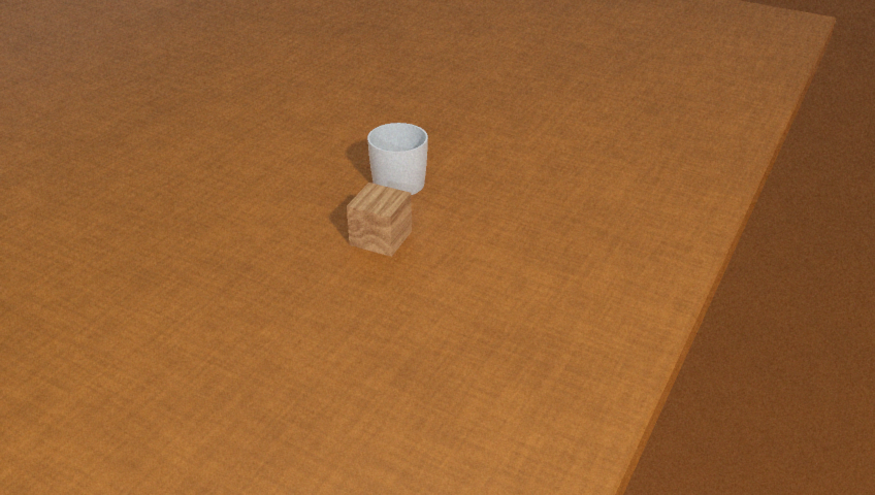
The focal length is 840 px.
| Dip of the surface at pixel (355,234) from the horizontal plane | 90 deg |
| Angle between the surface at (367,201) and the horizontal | 0 deg |
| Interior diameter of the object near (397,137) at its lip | 40 millimetres |
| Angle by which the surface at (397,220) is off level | 90 deg |
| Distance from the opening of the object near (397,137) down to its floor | 35 millimetres |
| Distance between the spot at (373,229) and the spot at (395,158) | 66 millimetres |
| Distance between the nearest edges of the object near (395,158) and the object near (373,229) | 30 millimetres |
